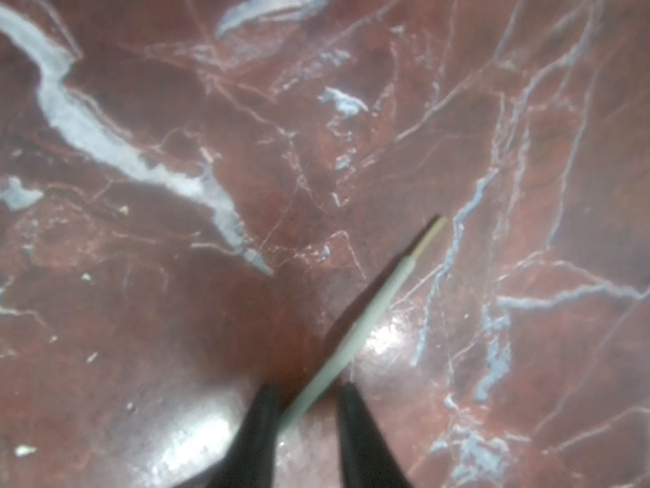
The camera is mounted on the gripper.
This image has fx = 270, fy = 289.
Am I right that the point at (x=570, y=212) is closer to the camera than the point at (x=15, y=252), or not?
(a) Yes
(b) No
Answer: (b)
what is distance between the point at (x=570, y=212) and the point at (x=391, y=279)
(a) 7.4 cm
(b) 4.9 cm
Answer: (a)
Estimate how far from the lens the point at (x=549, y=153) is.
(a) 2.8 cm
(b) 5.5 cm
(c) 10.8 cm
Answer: (c)
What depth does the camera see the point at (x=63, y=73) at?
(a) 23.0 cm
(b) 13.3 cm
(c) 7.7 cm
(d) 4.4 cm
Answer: (c)
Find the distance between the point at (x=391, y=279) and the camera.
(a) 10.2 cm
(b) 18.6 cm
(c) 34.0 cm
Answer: (a)
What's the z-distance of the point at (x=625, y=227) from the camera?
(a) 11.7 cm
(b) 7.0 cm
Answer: (a)
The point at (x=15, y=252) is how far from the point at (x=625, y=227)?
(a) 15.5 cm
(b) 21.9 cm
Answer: (b)
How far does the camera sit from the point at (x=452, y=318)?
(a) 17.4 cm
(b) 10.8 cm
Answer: (b)
